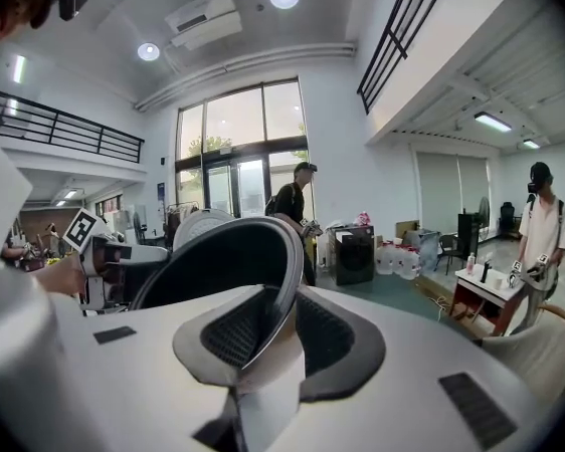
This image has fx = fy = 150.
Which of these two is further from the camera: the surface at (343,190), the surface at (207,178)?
The surface at (207,178).

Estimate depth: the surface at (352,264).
2.08 m.

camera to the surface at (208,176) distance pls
3.40 m.

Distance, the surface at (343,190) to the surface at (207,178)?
3.14 m.

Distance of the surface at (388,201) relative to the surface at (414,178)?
0.85 m.

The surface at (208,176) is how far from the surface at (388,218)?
4.20 m.

